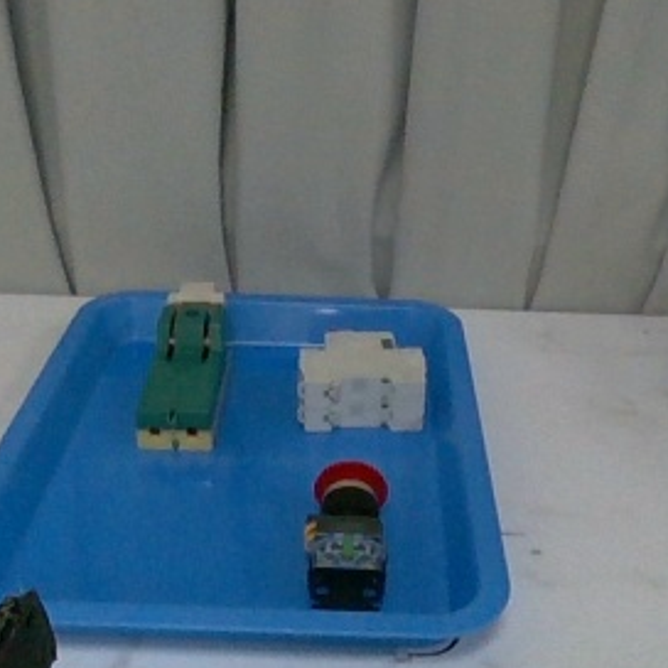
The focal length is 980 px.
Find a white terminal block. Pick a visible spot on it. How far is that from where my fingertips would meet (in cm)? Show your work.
Where the fingertips would meet: pixel (429, 607), depth ≈ 10.2 cm
White terminal block: pixel (362, 379), depth ≈ 58.2 cm
Forward = object depth − fingertip depth = 58.2 − 10.2 = 48.0 cm
Right of the fingertips ≈ 0.2 cm
Down from the fingertips ≈ -3.4 cm
Straight-line distance = √(forward² + right² + down²) = √(48.0² + 0.2² + (-3.4)²) = 48.1 cm
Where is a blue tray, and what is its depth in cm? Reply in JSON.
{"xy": [138, 543], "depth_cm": 50.6}
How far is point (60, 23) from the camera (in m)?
0.613
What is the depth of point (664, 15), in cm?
61.9
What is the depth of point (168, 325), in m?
0.624
